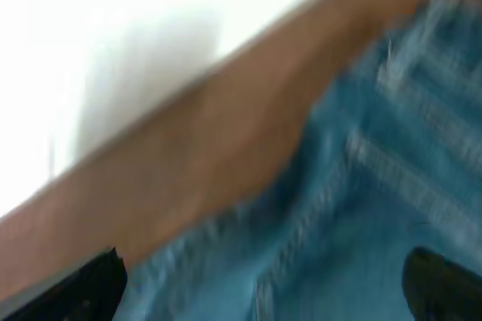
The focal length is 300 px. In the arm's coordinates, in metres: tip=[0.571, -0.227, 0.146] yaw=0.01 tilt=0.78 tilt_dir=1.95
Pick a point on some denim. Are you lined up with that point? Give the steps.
Denim: pixel (426, 167)
Going straight down, the gripper lands at: (329, 250)
Error right in the image: about 0.073 m
Error up in the image: about 0.056 m
Image right, in the arm's axes = (cos(yaw), sin(yaw)) = (cos(0.01), sin(0.01)) = (1.000, 0.010)
Image up, in the arm's axes = (-sin(yaw), cos(yaw)) = (-0.010, 1.000)
Move = error right * image right + error up * image up = 0.073 * (1.000, 0.010) + 0.056 * (-0.010, 1.000) = (0.072, 0.057) m
New position = tip + move = (0.571, -0.227) + (0.072, 0.057) = (0.643, -0.170) m
Distance to move = sqrt(0.072^2 + 0.057^2) = 0.092 m
Lined up (within 0.02 m)? 0.092 >= 0.02, so no
